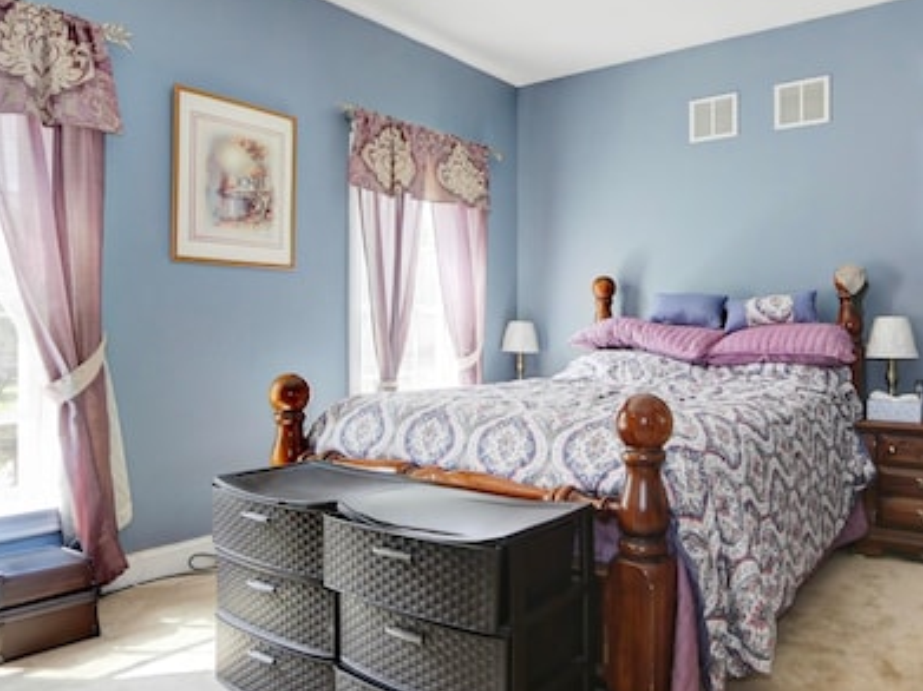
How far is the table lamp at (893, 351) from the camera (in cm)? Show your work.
Edge pixels: (883, 314), (896, 393)
Actual span ~ 38.8 cm
Span in the image = sqrt((896 - 883)**2 + (393 - 314)**2) = 80 px
Focal length ~ 730 px
Depth = focal length * actual span / span in the image = 730 * 38.8 / 80 = 354.0 cm
